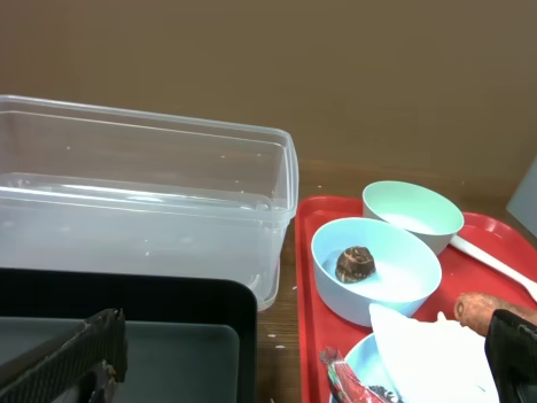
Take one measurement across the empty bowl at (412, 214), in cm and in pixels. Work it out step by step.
Actual size ≈ 11.6 cm
Edges: (366, 186), (456, 233)
Apparent size = sqrt((456 - 366)^2 + (233 - 186)^2) = 102 px
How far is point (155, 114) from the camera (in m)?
0.405
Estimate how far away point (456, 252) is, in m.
0.449
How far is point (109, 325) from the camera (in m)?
0.088
